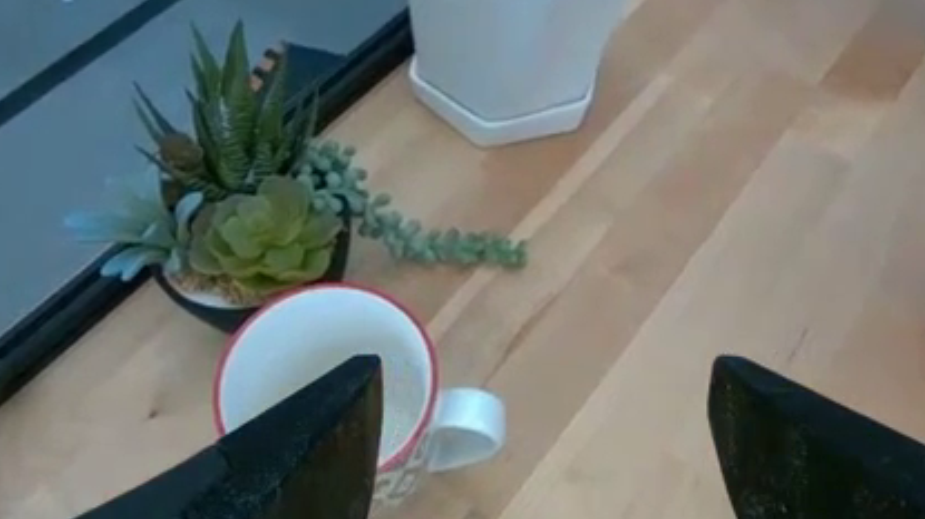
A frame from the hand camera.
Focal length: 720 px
Side offset from my fingertips to the succulent at (x=239, y=214)?
0.119 meters left
Identify whether the end effector should move up or down in the wrist image to point at the hex pot at (x=515, y=3).
up
The succulent at (x=239, y=214): still ahead of the fingertips after they advance 0.5 meters in the direction they face?
no
